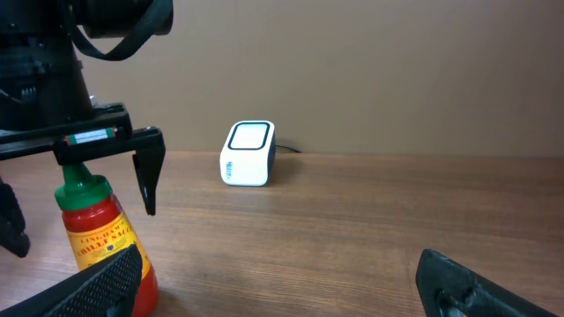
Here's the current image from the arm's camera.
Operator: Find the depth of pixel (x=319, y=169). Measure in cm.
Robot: Approx. 56.9cm
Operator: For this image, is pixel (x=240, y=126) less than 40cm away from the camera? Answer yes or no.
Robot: No
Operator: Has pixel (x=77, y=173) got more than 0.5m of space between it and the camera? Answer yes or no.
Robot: No
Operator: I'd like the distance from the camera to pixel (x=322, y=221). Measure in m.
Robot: Approx. 0.418m
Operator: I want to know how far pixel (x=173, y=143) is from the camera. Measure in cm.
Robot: Approx. 71.5cm
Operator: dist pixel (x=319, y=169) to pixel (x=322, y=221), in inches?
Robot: Approx. 6.6in
